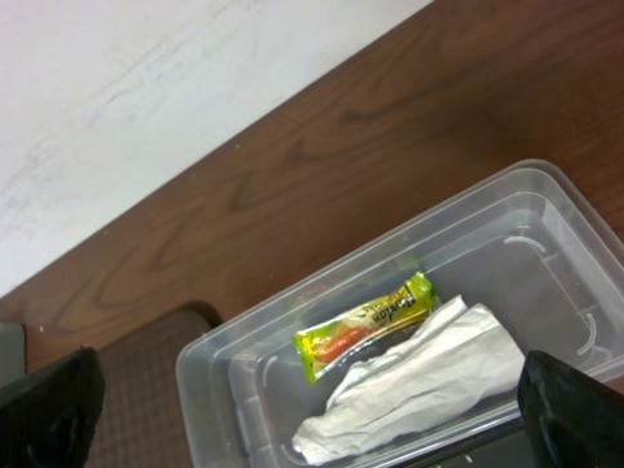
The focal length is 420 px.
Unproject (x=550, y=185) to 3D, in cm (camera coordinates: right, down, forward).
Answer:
(15.4, -3.1, 27.3)

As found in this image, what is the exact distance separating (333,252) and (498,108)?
0.682ft

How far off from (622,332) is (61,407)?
1.121 ft

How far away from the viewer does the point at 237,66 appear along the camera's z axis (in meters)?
0.457

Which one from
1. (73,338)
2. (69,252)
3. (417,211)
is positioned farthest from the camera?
(69,252)

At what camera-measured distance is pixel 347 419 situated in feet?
1.132

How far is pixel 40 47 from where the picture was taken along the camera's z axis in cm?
37.2

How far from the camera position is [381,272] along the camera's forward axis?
13.83 inches

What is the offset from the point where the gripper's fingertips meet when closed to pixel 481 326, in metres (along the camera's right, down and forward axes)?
(0.131, 0.036, 0.227)

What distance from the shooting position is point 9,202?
1.677 ft

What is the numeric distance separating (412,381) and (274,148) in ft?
0.998

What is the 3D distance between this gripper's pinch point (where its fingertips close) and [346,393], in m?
0.275

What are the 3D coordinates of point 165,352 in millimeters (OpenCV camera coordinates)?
(-169, 137, 483)

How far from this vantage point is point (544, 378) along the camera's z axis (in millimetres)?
84

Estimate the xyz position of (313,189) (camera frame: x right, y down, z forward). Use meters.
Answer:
(0.002, -0.049, 0.462)

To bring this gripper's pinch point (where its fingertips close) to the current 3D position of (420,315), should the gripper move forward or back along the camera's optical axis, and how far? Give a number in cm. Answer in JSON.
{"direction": "forward", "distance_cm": 25.4}

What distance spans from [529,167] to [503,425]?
0.607ft

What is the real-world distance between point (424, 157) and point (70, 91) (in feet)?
1.180

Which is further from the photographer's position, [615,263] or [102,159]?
[102,159]

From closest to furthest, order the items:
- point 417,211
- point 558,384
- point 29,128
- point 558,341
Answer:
point 558,384
point 558,341
point 417,211
point 29,128

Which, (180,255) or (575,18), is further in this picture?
(180,255)

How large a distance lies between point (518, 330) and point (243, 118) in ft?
1.251

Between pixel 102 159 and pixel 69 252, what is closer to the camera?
pixel 102 159

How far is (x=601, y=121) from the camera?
351 mm

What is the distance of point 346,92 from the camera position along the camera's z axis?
481 millimetres

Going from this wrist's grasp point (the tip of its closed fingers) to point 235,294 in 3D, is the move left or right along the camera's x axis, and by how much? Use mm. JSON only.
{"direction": "left", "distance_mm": 83}

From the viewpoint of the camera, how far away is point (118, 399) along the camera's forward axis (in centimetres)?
49.4
